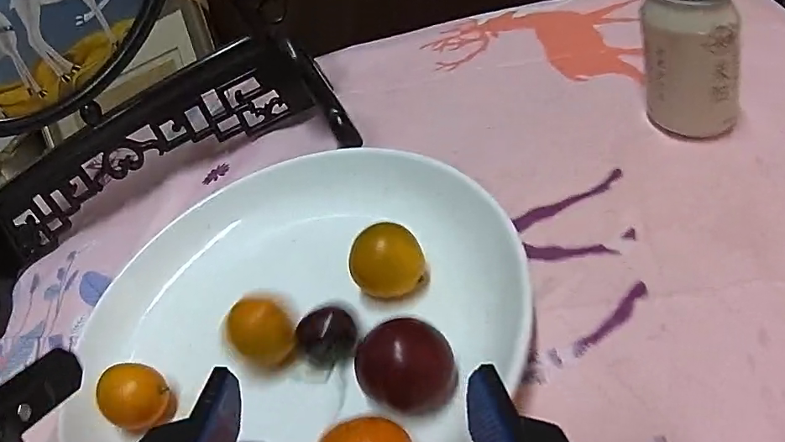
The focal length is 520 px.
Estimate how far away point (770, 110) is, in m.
0.254
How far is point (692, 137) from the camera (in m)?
0.268
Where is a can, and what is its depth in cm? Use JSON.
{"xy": [694, 66], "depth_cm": 23.3}
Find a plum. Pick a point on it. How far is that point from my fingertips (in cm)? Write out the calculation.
Where the fingertips would meet: pixel (362, 389), depth ~ 12.9 cm
Plum: pixel (405, 365), depth ~ 19.3 cm
Forward = object depth - fingertip depth = 19.3 - 12.9 = 6.4 cm
Right of the fingertips ~ 1.7 cm
Down from the fingertips ~ 0.8 cm
Straight-line distance = sqrt(forward**2 + right**2 + down**2) = sqrt(6.4**2 + 1.7**2 + 0.8**2) = 6.7 cm
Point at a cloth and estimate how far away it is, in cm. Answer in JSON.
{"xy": [743, 329], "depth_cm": 17.9}
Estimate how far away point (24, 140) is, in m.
1.272
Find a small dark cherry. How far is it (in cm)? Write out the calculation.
Pixel: (327, 335)
Edges: (296, 352), (357, 322)
Size in the image = sqrt((357 - 296)**2 + (352 - 322)**2) = 68 px
Real size ~ 3.3 cm
Distance = focal length * real size / size in the image = 520 * 3.3 / 68 = 25.2 cm
